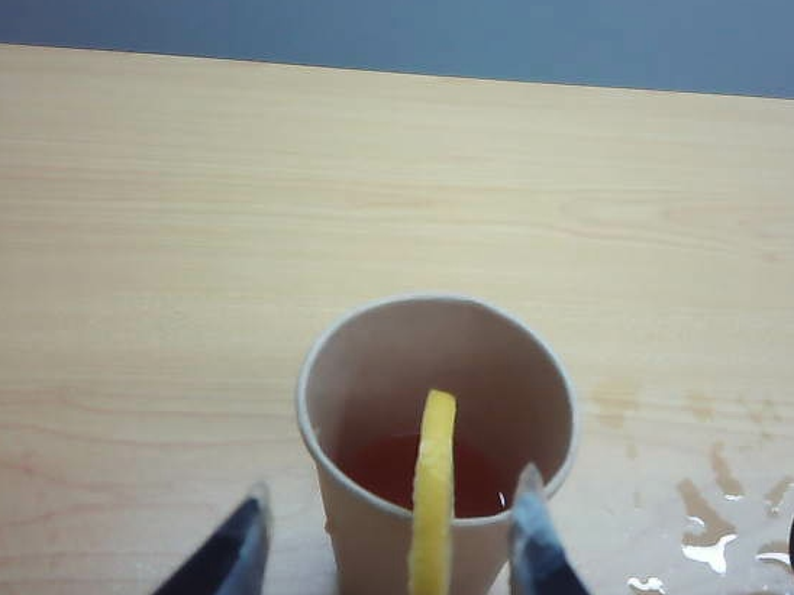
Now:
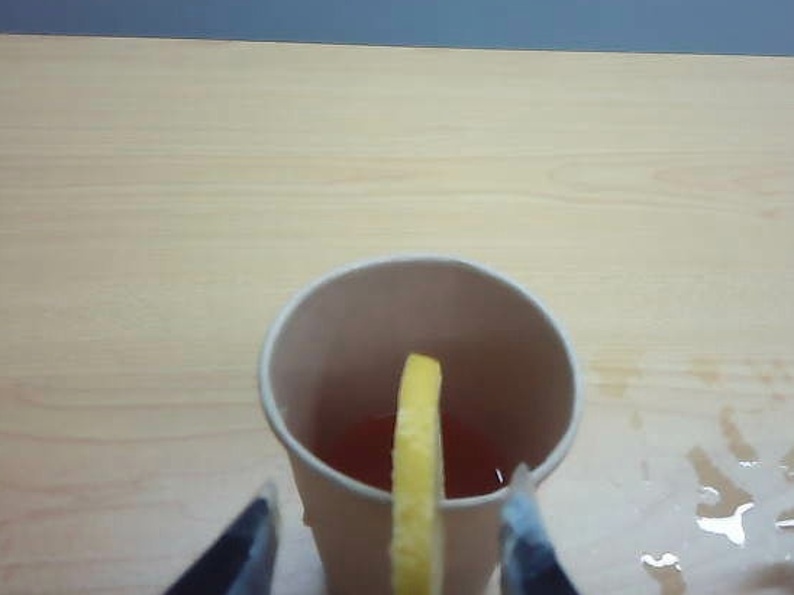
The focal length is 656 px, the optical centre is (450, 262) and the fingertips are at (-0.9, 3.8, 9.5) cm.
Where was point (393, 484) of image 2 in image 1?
[414, 504]
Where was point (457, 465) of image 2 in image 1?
[465, 486]
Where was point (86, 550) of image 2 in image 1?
[124, 544]
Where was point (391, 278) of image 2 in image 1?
[413, 314]
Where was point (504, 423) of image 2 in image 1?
[508, 448]
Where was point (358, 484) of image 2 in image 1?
[379, 499]
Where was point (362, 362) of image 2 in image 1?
[384, 387]
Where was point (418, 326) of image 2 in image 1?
[434, 357]
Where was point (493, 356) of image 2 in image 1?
[501, 388]
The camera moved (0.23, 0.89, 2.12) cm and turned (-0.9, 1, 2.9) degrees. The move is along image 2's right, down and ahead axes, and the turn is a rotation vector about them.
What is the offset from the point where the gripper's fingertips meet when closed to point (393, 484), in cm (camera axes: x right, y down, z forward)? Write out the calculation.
In image 1: (414, 504)
Lens distortion: small
Corrected for the turn = (414, 504) rotated by (0.9, -1, -2.9) degrees = (415, 494)
Disparity in x = 415 - 393 = 22 px
Pixels from centre = 415 - 450 = -35 px
Depth = (focal length * move right - pixels from centre * move ahead) / disparity = (656 * 0.23 - (-35) * 2.12) / 22 = (150.88 - (-74.2)) / 22 = 225.08 / 22 = 10.2 cm
Right of the camera = (x - centre x) * depth / focal length = (393 - 450) * 10.2 / 656 = -0.9 cm
Down from the camera = (y - centre y) * depth / focal length = (484 - 262) * 10.2 / 656 = 3.5 cm
Offset = (right, down, depth) - fingertips = (-0.9, 3.5, 10.2) - (-0.9, 3.8, 9.5) = (0.0, -0.3, 0.7) cm
Would closing now pinch that exact spot? maybe
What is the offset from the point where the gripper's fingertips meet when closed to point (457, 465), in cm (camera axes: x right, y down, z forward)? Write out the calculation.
In image 1: (465, 486)
Lens distortion: small
Corrected for the turn = (465, 486) rotated by (0.9, -1, -2.9) degrees = (464, 474)
Disparity in y = 474 - 465 = 9 px, too small to triangulate
Estimated depth ~ 20.4 cm
Right of the camera = (x - centre x) * depth / focal length = (457 - 450) * 20.4 / 656 = 0.2 cm
Down from the camera = (y - centre y) * depth / focal length = (465 - 262) * 20.4 / 656 = 6.3 cm
Offset = (right, down, depth) - fingertips = (0.2, 6.3, 20.4) - (-0.9, 3.8, 9.5) = (1.1, 2.5, 10.9) cm
Would closing now pinch that exact spot? no
